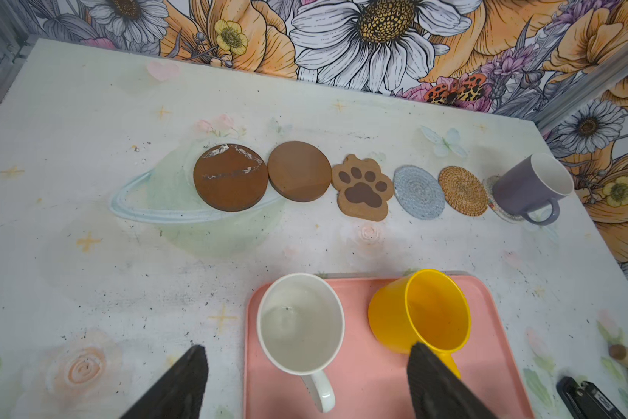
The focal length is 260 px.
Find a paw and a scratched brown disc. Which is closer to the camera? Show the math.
Paw: at (365, 187), depth ≈ 44.8 cm
Scratched brown disc: at (231, 170), depth ≈ 39.1 cm
Depths: 39.1 < 44.8
Closer: scratched brown disc
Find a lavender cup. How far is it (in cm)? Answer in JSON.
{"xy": [536, 183], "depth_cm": 44.1}
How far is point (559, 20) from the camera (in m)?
0.503
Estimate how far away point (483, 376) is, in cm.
35.7
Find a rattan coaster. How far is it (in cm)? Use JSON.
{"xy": [465, 195], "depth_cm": 50.4}
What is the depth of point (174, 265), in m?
0.326
